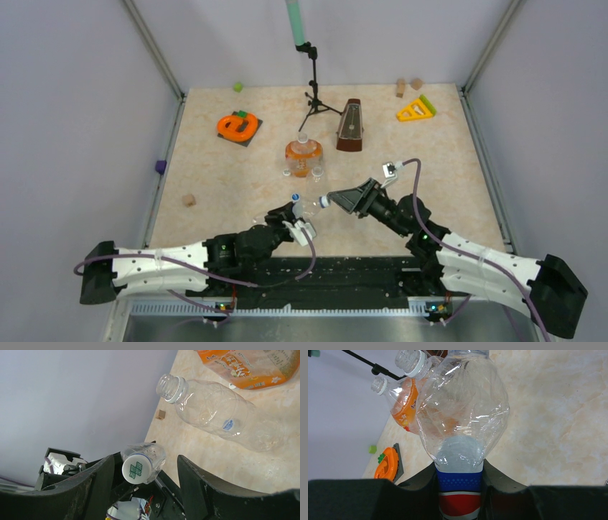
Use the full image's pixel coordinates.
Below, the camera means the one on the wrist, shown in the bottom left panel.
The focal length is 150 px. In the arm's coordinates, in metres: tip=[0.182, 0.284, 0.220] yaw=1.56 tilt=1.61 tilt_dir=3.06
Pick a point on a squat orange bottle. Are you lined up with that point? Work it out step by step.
Squat orange bottle: pixel (247, 364)
Where the gripper would land if lowered vertically: (271, 498)
Gap right in the image ≈ 0.104 m, ignoring height (the point only appears left of the landing spot because of the viewpoint)
Gap up in the image ≈ 0.164 m
Image right, in the arm's axes = (cos(yaw), sin(yaw)) = (cos(1.56), sin(1.56)) = (0.011, 1.000)
Image up, in the arm's axes = (-sin(yaw), cos(yaw)) = (-1.000, 0.011)
Move = gap right × image right + gap up × image up = 0.104 × (0.011, 1.000) + 0.164 × (-1.000, 0.011) = (-0.163, 0.106) m
Goal = tip + move = (0.182, 0.284) + (-0.163, 0.106) = (0.019, 0.390) m
Length of the move = √((-0.163)² + 0.106²) = 0.194 m
Lined up (within 0.02 m)? 0.194 ≥ 0.02, so no
